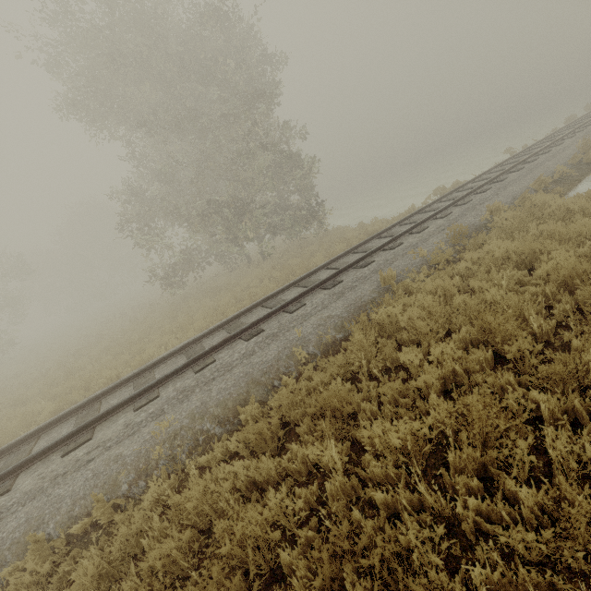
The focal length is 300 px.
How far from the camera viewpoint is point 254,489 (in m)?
4.10

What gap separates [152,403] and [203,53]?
52.0ft

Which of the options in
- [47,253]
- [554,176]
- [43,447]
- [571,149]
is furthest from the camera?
[47,253]

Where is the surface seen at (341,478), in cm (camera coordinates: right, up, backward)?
(52, -209, -337)

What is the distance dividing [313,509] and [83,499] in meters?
3.77

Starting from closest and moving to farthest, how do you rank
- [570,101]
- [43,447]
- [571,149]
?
[43,447] → [571,149] → [570,101]

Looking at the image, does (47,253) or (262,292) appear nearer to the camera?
(262,292)

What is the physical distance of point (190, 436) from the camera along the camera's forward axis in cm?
522

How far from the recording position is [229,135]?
48.0ft

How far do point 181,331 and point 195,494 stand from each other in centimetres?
907

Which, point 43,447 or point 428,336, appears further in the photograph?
point 43,447

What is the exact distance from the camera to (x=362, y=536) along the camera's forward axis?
110 inches

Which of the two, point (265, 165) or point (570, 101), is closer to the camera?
point (265, 165)

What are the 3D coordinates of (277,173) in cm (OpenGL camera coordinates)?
(-112, 764, -1845)

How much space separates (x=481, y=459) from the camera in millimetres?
3020

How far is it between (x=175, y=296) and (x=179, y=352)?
49.7ft

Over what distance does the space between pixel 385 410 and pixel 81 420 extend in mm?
6902

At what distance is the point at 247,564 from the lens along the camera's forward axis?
3.16 m

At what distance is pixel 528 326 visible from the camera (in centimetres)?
462

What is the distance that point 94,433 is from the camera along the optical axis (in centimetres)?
610

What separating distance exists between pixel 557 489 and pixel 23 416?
1306cm

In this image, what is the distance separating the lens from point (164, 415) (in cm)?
595
